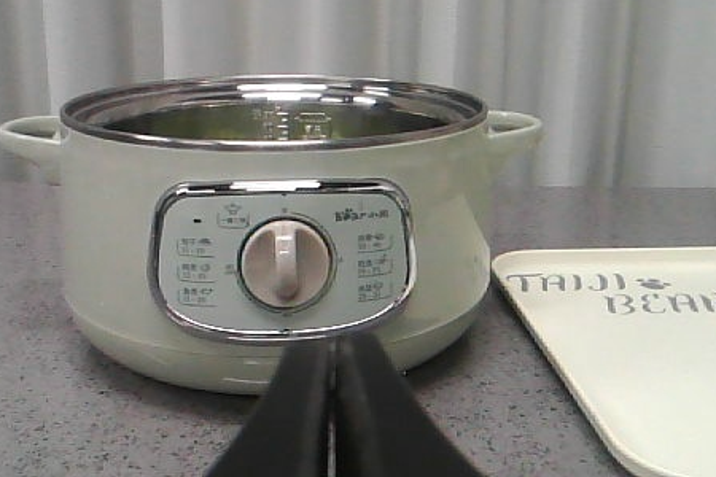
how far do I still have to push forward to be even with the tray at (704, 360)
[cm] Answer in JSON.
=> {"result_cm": 25.9}
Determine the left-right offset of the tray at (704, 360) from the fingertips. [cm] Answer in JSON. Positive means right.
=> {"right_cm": 20.6}
